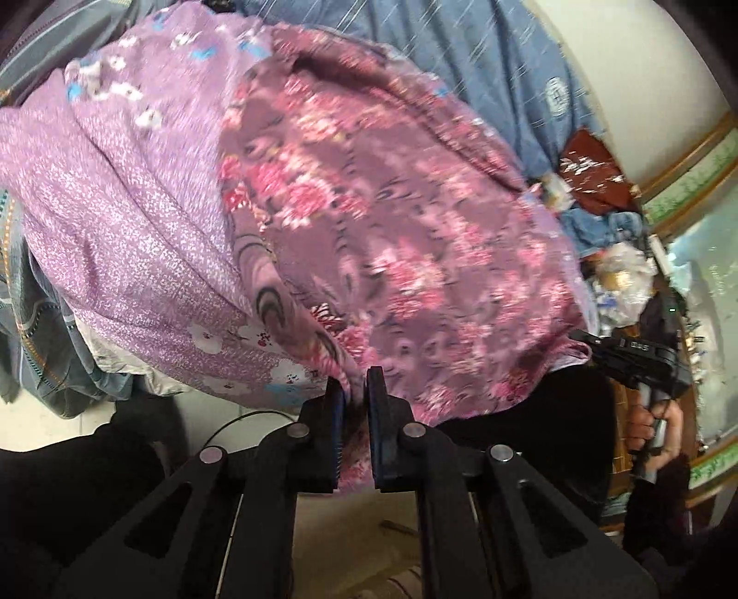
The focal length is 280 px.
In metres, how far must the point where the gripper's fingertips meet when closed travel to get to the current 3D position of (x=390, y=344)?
0.061

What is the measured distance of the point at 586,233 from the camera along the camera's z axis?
0.611 meters

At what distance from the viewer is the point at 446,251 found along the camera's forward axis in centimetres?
21.7

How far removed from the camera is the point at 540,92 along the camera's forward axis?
484 mm

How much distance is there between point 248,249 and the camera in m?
0.105

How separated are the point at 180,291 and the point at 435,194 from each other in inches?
8.05

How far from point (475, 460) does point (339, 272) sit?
0.119m

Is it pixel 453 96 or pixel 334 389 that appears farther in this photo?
pixel 453 96

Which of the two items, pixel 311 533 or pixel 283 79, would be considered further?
pixel 311 533

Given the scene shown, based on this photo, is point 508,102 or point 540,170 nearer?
point 508,102

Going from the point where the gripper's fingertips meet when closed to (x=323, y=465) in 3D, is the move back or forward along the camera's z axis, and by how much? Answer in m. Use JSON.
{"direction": "back", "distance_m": 0.066}

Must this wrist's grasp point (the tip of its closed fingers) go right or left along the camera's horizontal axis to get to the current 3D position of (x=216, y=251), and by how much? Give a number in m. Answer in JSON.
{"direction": "left", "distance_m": 0.062}

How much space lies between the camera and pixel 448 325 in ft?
0.709

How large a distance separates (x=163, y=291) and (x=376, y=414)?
0.102m

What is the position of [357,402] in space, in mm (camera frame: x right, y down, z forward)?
(1, 39, 106)

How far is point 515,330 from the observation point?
10.45 inches

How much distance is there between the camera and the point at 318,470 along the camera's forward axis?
62mm

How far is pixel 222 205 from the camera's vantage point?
4.80 inches

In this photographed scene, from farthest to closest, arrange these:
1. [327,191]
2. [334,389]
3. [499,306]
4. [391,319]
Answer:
1. [499,306]
2. [391,319]
3. [327,191]
4. [334,389]

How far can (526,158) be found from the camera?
647 millimetres

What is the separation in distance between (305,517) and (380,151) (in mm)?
594

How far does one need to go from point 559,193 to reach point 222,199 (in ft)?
2.970

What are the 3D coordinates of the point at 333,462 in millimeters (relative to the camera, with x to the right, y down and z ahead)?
(-6, 42, 66)

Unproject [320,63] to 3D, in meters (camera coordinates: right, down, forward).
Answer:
(-0.030, -0.209, 0.183)

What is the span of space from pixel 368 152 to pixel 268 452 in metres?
0.198

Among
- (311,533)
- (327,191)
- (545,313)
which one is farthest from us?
(311,533)

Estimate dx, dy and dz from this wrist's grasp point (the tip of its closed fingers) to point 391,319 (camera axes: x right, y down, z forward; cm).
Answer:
(2.4, -2.3, 5.3)
